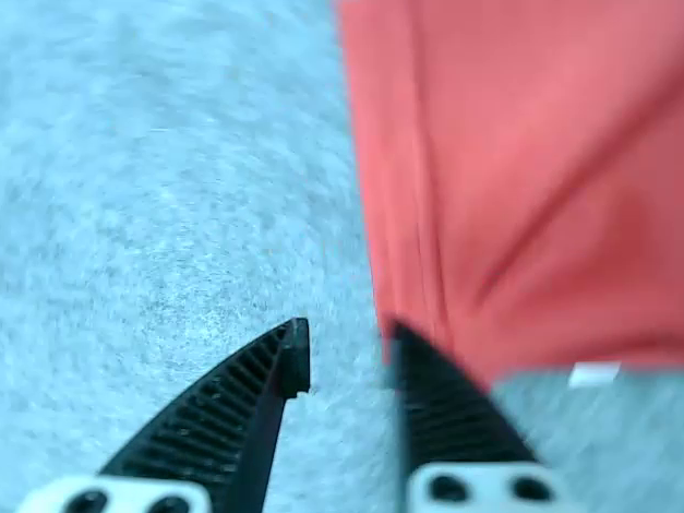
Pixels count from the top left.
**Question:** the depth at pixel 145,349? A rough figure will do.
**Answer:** 0.20 metres

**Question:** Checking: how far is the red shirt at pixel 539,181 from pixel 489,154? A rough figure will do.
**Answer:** 0.02 metres

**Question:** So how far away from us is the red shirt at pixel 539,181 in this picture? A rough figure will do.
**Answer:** 0.17 metres

